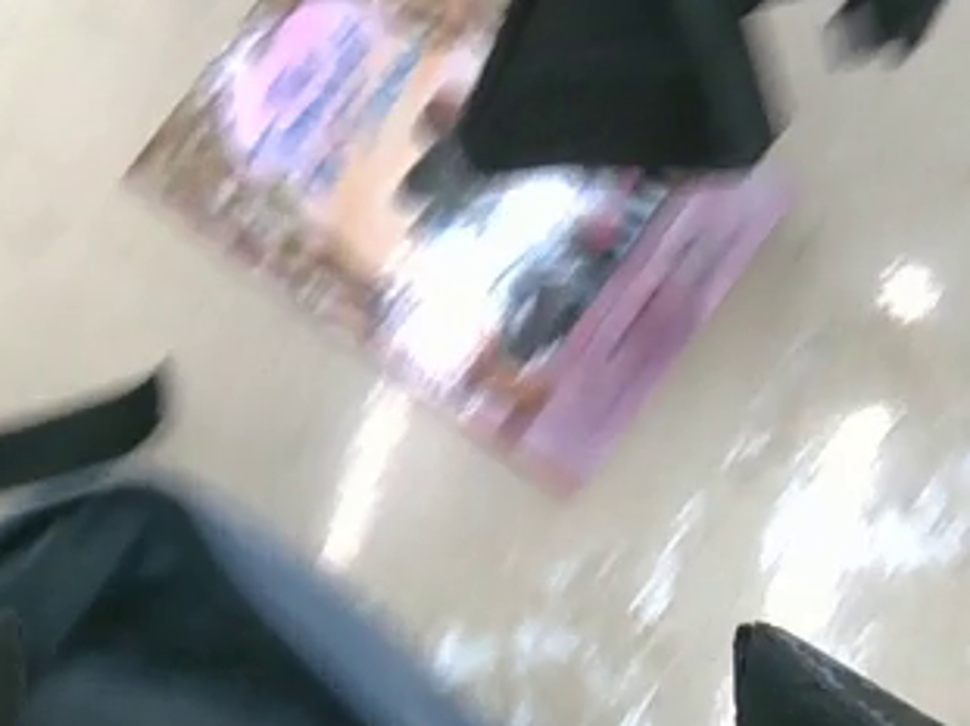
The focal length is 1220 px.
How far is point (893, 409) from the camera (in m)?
0.42
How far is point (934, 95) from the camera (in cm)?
44.0
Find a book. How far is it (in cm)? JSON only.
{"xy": [528, 300], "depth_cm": 43.0}
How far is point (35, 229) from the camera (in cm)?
43.5
